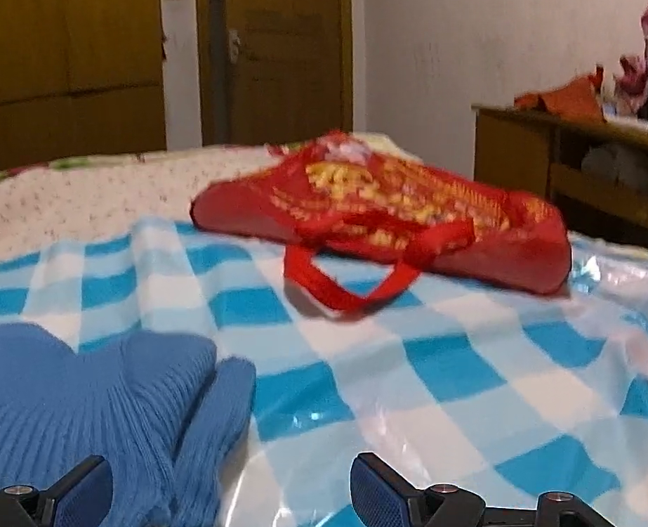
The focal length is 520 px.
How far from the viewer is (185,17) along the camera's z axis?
2.54m

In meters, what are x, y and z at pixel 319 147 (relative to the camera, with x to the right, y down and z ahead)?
(-0.003, -0.166, 0.742)

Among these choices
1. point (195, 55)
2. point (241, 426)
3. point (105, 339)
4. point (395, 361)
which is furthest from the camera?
point (195, 55)

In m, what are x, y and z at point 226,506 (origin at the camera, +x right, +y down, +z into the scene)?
(-0.042, 0.110, 0.217)

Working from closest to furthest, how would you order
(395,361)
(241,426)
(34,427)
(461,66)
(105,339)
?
(34,427), (241,426), (395,361), (105,339), (461,66)

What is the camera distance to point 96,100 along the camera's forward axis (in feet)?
6.73

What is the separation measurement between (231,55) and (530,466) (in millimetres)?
2739

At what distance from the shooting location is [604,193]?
1138mm

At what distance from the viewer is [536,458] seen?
25.3 centimetres

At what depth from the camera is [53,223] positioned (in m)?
0.72

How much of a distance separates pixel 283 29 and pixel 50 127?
1.39 metres

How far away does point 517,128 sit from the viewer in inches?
56.11

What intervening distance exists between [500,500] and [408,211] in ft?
1.39

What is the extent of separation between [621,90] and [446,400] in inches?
59.82

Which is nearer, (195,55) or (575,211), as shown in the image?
(575,211)

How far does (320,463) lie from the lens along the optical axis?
247 millimetres

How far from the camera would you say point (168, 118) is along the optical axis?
102.87 inches

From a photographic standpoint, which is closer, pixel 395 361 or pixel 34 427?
pixel 34 427

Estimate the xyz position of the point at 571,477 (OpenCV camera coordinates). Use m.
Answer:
(0.134, 0.105, 0.236)

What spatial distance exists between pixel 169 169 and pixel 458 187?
61.7cm

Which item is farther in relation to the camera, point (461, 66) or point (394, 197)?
point (461, 66)

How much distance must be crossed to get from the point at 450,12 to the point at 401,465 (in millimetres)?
2496

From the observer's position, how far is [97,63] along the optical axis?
6.590ft
